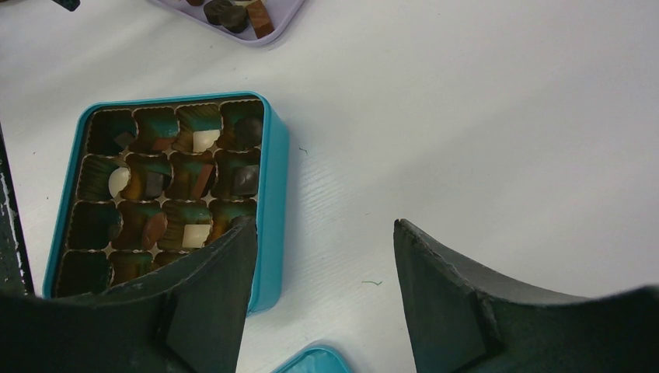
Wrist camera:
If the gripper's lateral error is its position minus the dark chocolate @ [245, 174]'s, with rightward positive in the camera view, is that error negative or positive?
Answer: Positive
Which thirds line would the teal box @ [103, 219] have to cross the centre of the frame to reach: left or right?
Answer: Right
